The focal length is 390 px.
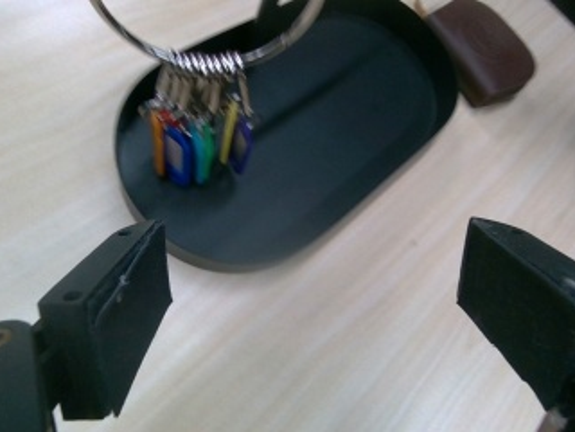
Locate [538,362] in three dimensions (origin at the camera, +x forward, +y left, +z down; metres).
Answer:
(0.073, -0.046, 0.027)

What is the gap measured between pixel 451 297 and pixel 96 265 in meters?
0.274

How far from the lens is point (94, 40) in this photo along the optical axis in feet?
0.892

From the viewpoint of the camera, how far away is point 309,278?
263 mm

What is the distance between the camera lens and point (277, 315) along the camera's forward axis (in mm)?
248

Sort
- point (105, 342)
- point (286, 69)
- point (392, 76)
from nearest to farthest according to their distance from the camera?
point (105, 342), point (286, 69), point (392, 76)

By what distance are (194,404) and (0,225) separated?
14.9 centimetres

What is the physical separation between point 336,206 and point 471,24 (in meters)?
0.235

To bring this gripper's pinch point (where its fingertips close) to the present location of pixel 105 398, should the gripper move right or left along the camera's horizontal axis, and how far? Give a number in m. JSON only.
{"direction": "left", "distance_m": 0.039}

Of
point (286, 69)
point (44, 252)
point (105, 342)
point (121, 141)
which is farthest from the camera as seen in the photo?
point (286, 69)

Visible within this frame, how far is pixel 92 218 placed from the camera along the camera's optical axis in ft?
0.762

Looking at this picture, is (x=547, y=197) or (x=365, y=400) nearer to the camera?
(x=365, y=400)

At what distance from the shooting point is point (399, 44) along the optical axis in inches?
14.27

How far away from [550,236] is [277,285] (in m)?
0.254

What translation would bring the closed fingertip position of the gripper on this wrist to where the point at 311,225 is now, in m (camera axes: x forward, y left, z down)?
(0.163, -0.010, -0.001)

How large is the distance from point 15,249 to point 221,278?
118 millimetres

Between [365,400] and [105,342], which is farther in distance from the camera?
[365,400]

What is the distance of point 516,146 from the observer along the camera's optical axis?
37.0 cm

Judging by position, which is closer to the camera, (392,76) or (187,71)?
(187,71)

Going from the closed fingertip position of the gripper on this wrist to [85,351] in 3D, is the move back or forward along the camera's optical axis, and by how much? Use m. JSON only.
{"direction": "back", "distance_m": 0.050}

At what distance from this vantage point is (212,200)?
0.849 ft

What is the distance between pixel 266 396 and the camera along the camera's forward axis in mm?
230

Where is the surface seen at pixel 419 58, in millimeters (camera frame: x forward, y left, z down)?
(360, -121, -144)

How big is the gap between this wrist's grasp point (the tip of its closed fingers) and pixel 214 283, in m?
0.143

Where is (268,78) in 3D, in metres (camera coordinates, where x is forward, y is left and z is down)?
(0.304, 0.015, -0.107)

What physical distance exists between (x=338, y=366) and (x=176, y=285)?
11.4cm

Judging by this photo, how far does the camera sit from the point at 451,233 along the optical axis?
0.312 meters
